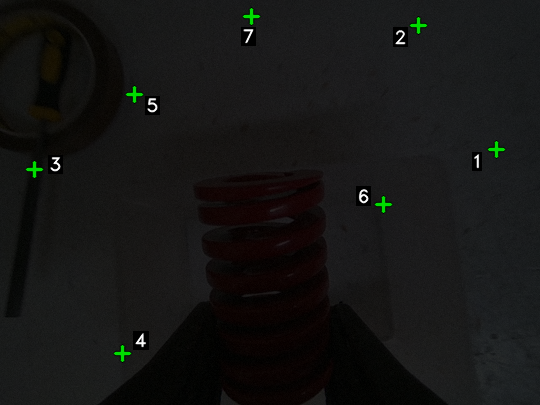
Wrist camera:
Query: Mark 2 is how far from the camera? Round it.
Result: 9 inches.
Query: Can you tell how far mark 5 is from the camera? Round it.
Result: 9 inches.
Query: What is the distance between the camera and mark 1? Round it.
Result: 8 inches.
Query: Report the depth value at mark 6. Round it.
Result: 8 inches.
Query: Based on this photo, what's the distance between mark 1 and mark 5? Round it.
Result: 9 inches.
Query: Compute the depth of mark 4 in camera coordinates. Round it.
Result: 8 inches.
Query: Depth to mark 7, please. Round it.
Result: 9 inches.
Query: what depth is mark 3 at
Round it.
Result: 8 inches.
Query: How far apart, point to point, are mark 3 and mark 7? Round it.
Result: 7 inches.
